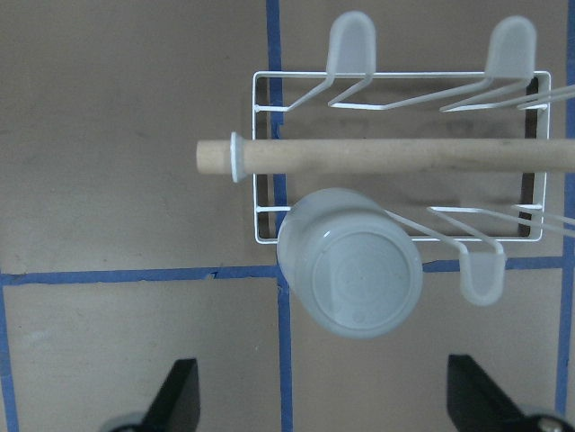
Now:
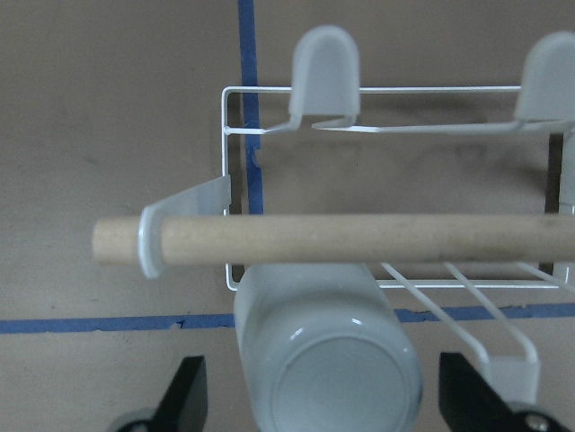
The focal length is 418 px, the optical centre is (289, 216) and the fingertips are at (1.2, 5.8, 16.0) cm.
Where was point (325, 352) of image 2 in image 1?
[350, 244]
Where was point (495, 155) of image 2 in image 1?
[480, 130]
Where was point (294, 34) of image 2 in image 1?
[313, 28]
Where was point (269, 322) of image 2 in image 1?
[310, 229]
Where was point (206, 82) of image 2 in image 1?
[238, 68]
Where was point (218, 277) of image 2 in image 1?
[247, 234]
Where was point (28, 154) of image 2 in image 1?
[87, 128]
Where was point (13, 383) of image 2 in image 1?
[68, 327]
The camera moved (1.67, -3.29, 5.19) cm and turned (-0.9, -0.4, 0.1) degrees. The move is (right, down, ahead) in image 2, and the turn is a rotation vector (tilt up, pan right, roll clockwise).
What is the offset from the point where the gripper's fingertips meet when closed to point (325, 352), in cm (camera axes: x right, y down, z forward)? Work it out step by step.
Match in image 1: (350, 244)
Lens distortion: small
With the camera's turn undone = (350, 244) rotated by (0.9, 0.4, -0.1) degrees = (353, 237)
Parallax in y = 237 - 352 = -115 px
Pixels from centre = 237 - 216 = 21 px
Depth = (focal length × move down - pixels from centre × move ahead) / parallax = (418 × (-3.29) - 21 × 5.19) / (-115) = (-1375.22 - 108.99) / (-115) = -1484.21 / (-115) = 12.9 cm
Right of the camera = (x - centre x) × depth / focal length = (325 - 289) × 12.9 / 418 = 1.1 cm
Down from the camera = (y - centre y) × depth / focal length = (352 - 216) × 12.9 / 418 = 4.2 cm
Offset = (right, down, depth) - fingertips = (1.1, 4.2, 12.9) - (1.2, 5.8, 16.0) = (-0.1, -1.6, -3.1) cm
Between the fingers? no
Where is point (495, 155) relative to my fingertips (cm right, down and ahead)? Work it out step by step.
Match in image 1: (480, 130)
Lens distortion: small
With the camera's turn undone = (480, 130) rotated by (0.9, 0.4, -0.1) degrees = (484, 123)
Parallax in y = 123 - 155 = -32 px
Pixels from centre = 123 - 216 = -93 px
Depth = (focal length × move down - pixels from centre × move ahead) / parallax = (418 × (-3.29) - (-93) × 5.19) / (-32) = (-1375.22 - (-482.67)) / (-32) = -892.55 / (-32) = 27.9 cm
Right of the camera = (x - centre x) × depth / focal length = (495 - 289) × 27.9 / 418 = 13.7 cm
Down from the camera = (y - centre y) × depth / focal length = (155 - 216) × 27.9 / 418 = -4.1 cm
Offset = (right, down, depth) - fingertips = (13.7, -4.1, 27.9) - (1.2, 5.8, 16.0) = (12.5, -9.9, 11.9) cm
Between the fingers? no
